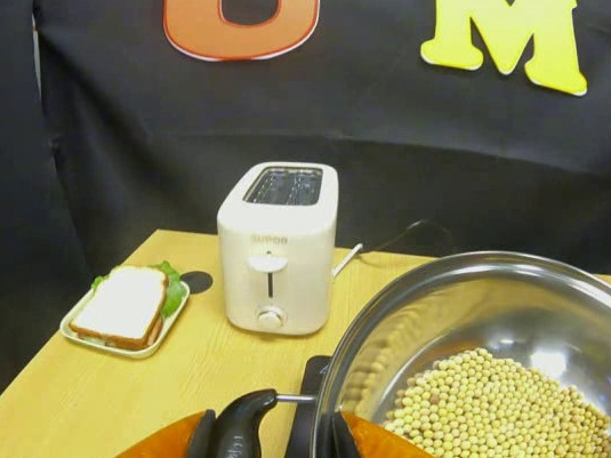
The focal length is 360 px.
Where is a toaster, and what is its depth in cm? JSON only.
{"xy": [279, 246], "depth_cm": 34.2}
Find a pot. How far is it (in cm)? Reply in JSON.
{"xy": [528, 346], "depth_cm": 20.7}
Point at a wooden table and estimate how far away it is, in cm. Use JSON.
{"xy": [71, 403], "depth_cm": 30.1}
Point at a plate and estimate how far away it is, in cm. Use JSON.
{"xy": [130, 350], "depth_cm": 36.7}
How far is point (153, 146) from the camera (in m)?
0.602
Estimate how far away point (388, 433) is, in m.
0.116
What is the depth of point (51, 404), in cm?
29.4
